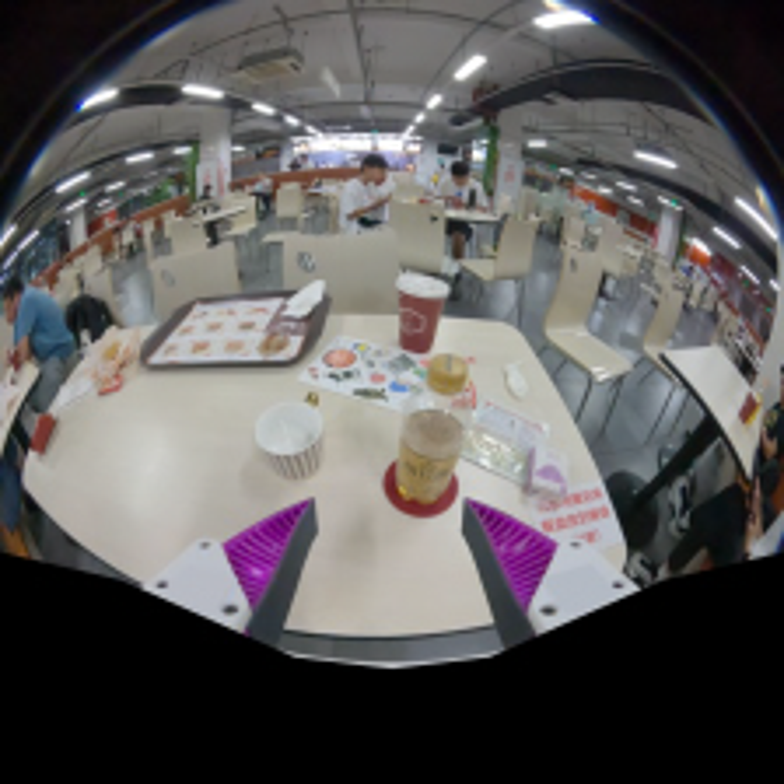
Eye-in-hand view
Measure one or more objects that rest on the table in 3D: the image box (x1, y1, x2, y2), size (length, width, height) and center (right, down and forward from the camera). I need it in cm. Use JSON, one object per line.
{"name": "striped paper cup", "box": [256, 402, 322, 480], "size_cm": [8.1, 7.9, 5.8], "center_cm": [-12.2, 6.3, 35.2]}

